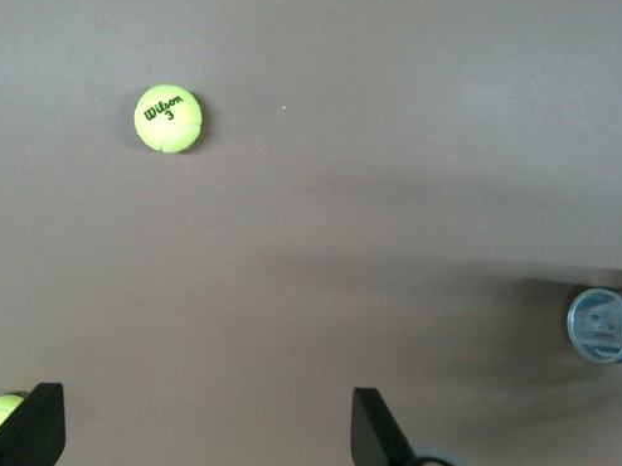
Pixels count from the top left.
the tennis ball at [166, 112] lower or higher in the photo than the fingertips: higher
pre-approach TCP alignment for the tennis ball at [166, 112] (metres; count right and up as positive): (-0.061, +0.150)
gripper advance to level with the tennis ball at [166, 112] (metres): 0.328
